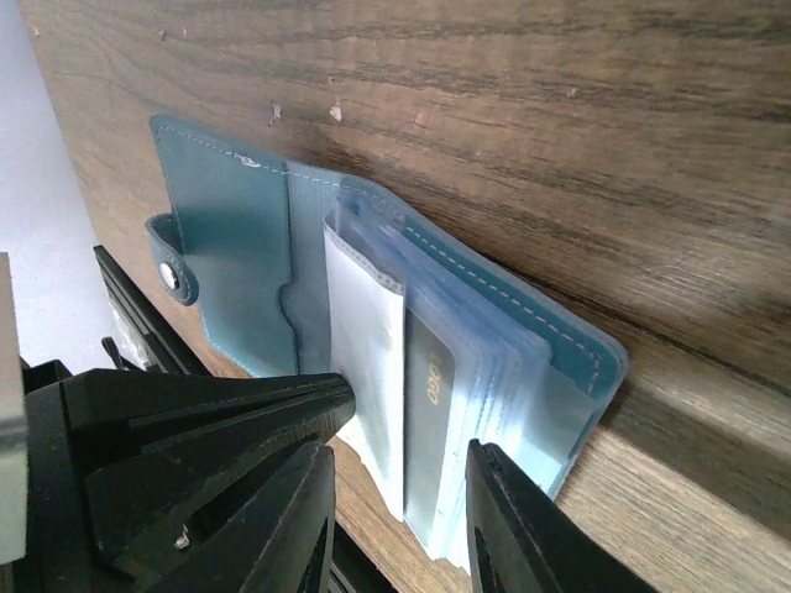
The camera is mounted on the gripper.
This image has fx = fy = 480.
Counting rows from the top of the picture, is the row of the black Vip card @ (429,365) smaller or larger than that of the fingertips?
smaller
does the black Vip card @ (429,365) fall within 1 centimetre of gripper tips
no
